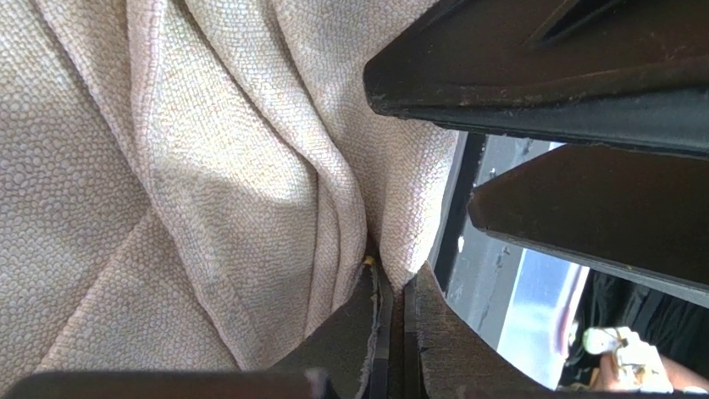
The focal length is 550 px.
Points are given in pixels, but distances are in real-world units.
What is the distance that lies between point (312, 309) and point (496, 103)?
0.256 ft

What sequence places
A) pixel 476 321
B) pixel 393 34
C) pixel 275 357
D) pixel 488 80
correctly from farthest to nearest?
pixel 476 321
pixel 275 357
pixel 393 34
pixel 488 80

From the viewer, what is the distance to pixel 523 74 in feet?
0.270

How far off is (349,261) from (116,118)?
0.201ft

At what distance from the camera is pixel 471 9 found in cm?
9.7

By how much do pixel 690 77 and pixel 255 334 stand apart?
10.5cm

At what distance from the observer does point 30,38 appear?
87 mm

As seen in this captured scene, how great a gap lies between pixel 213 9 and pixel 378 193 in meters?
0.053

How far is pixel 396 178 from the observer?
0.123 metres

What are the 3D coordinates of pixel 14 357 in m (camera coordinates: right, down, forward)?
(-0.061, 0.028, 0.103)

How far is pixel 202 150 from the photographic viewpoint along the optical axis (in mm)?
111

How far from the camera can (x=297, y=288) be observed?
137mm

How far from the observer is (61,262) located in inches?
4.12

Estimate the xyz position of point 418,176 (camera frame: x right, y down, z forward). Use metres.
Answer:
(0.014, -0.005, 0.120)

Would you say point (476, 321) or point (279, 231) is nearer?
point (279, 231)

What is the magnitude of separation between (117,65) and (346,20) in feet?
0.144

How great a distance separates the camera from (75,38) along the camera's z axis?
0.294 ft

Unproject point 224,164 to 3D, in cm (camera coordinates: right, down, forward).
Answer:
(-2.6, -0.7, 11.6)

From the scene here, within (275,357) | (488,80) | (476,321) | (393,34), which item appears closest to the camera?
(488,80)

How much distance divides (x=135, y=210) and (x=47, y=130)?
0.022 m

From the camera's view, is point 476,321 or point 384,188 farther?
point 476,321

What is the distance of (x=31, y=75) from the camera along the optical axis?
0.089 metres

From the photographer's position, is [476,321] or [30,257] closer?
[30,257]
